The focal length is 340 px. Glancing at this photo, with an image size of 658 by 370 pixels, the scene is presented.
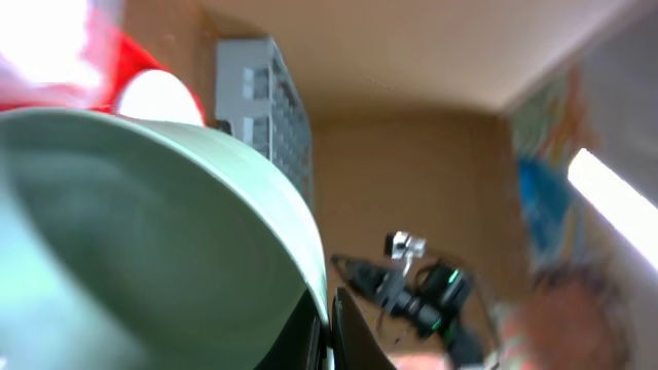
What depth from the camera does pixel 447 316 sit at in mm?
549

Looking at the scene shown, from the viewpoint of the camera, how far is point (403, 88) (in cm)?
84.8

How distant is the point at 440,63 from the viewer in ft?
2.407

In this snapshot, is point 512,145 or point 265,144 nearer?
point 265,144

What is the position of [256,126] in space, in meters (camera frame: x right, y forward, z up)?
(-0.126, 0.575, 0.102)

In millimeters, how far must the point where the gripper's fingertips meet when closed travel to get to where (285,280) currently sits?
33

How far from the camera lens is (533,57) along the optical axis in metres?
0.714

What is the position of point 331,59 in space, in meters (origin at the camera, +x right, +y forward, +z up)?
(0.004, 0.715, 0.273)

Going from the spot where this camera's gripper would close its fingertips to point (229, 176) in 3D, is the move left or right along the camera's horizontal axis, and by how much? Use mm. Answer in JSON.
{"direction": "left", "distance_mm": 21}

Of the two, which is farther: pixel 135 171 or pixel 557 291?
pixel 557 291

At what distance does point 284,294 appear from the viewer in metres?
0.126

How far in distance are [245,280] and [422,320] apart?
0.492m

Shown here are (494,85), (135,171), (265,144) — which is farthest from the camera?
(494,85)

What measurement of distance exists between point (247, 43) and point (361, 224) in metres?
0.639

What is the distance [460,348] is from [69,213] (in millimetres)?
575

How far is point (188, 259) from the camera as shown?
5.21 inches

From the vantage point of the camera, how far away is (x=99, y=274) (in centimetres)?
12.4

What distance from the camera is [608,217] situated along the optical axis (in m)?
0.728

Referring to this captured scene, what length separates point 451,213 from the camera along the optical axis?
1.016 metres

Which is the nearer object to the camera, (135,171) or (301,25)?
(135,171)

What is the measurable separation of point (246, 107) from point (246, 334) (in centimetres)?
50.1

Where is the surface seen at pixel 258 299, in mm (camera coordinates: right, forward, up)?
(-28, 131, -45)

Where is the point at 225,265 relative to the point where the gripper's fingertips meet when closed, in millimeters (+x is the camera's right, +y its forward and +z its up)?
(-40, 36, 2)

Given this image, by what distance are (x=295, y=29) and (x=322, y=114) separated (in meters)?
0.387

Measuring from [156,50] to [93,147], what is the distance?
376mm

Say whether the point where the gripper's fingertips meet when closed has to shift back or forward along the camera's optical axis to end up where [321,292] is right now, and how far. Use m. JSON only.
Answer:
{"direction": "back", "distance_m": 0.017}

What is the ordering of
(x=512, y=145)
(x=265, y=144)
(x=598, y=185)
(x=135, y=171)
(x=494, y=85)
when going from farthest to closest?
(x=512, y=145)
(x=494, y=85)
(x=598, y=185)
(x=265, y=144)
(x=135, y=171)
